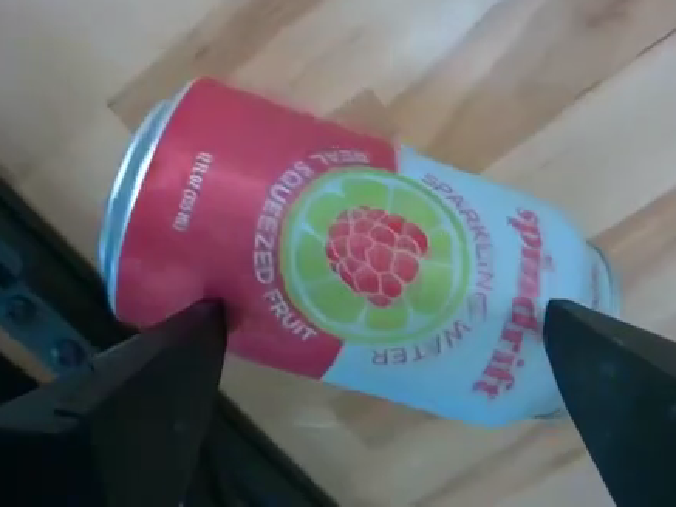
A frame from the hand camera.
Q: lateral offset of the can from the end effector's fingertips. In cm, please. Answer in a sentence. The left-right offset of the can with respect to the end effector is 0.1 cm left.
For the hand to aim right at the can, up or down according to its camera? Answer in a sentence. To line up on the can, the camera view shows the gripper should go up.
